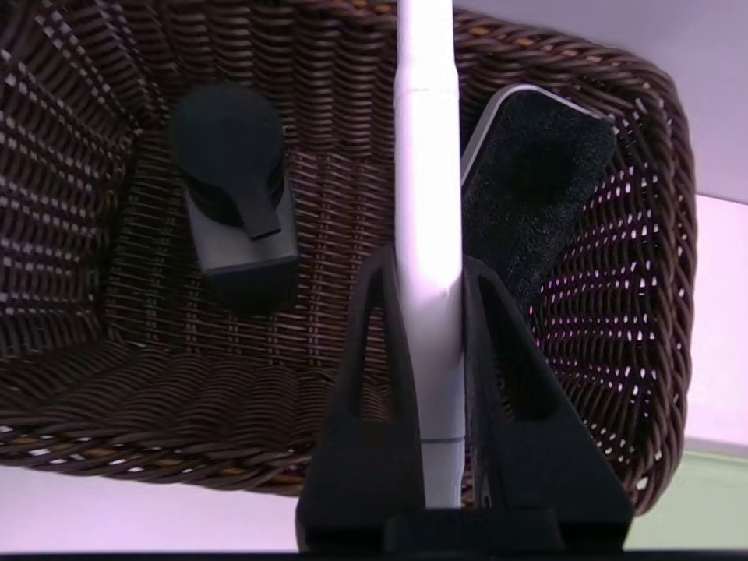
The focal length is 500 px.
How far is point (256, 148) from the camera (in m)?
0.151
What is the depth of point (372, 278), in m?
0.152
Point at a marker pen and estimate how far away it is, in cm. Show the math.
Location: (428, 195)
Opposite edges: (396, 254), (461, 253)
Apparent span = √((461 - 396)² + (254 - 253)²) = 65 px
Physical span ≈ 2.0 cm
Depth = focal length × physical span / apparent span = 500 × 2.0 / 65 = 15.4 cm
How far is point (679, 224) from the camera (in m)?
0.214
